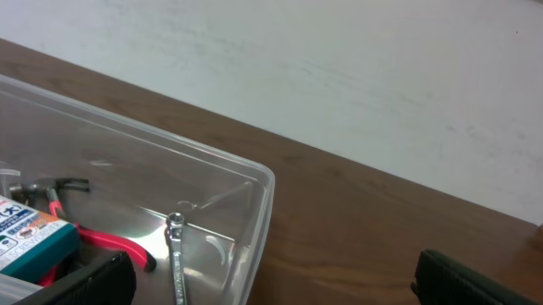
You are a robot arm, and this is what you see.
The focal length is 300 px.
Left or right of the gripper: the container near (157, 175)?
left
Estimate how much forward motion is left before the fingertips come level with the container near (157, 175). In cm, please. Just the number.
21.2
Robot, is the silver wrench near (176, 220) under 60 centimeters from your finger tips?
Yep.
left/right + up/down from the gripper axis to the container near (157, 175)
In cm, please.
left 11.9 and down 7.0
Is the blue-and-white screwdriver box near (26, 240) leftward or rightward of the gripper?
left
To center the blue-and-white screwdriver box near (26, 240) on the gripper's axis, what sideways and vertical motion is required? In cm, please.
left 17.6 and down 6.8
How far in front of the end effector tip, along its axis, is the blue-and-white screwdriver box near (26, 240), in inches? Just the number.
3.9
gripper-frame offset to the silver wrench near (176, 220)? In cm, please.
left 10.6, down 12.5 and forward 20.8
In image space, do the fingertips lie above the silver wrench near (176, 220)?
Nope.
